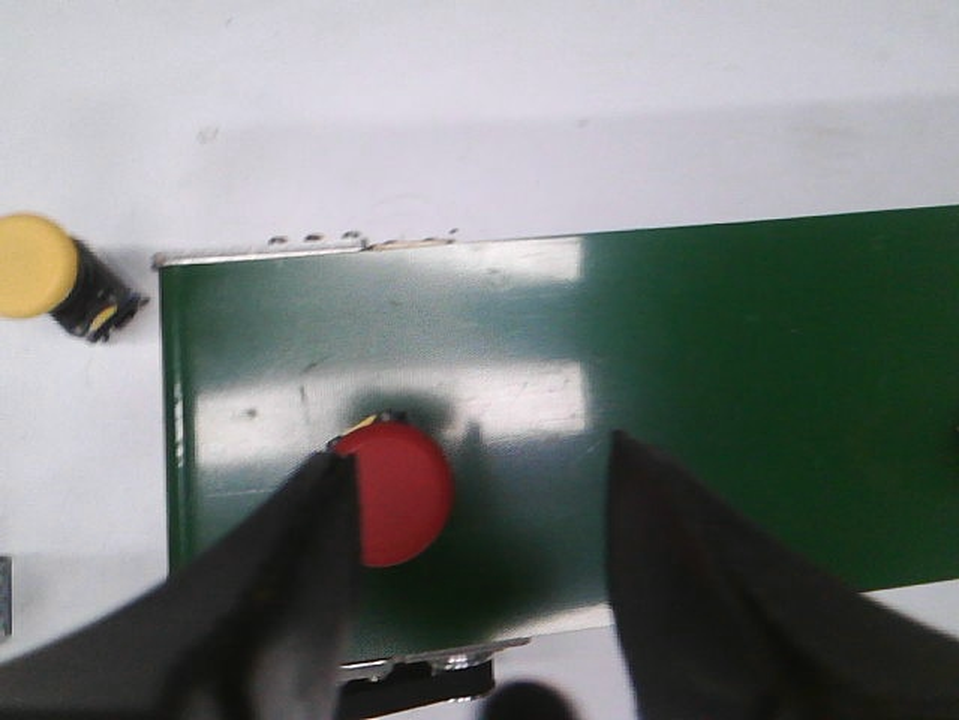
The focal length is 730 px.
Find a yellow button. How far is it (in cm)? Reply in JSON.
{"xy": [38, 254], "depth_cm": 26.4}
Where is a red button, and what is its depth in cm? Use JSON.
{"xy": [405, 476], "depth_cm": 22.4}
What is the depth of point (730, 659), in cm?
7.6
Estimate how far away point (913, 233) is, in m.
0.294
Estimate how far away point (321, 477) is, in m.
0.106
